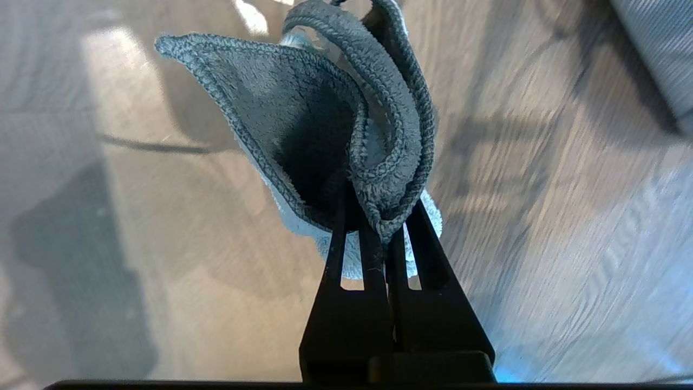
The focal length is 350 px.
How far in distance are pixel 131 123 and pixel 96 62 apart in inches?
1.65

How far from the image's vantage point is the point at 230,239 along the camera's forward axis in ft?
1.037

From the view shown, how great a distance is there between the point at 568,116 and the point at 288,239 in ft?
0.905

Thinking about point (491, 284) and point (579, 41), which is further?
point (491, 284)

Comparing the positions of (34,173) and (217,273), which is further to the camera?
(217,273)

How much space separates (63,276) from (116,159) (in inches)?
4.97

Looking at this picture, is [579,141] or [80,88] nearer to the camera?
[80,88]

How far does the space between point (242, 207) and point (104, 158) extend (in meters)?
0.105

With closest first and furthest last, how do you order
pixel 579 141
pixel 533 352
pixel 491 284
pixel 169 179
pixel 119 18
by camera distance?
pixel 119 18 < pixel 169 179 < pixel 579 141 < pixel 491 284 < pixel 533 352

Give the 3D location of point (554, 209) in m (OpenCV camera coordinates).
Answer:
(0.220, 0.011, 0.374)

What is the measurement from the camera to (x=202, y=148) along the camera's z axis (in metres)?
0.264

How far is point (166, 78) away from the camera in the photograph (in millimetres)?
233

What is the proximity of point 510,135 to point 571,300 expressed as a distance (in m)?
0.301

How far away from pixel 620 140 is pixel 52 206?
49.6cm

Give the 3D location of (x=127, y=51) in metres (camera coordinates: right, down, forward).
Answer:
(-0.139, -0.092, 0.220)

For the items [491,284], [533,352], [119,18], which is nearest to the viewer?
[119,18]

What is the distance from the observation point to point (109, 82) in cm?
22.7

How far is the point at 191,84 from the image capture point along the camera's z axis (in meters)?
0.239

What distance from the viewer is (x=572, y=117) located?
0.314 metres

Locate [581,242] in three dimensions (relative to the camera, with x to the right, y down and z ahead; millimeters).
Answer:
(275, 52, 413)

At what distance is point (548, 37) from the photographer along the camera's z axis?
270mm

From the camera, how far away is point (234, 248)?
323 millimetres

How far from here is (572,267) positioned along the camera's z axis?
43.6cm
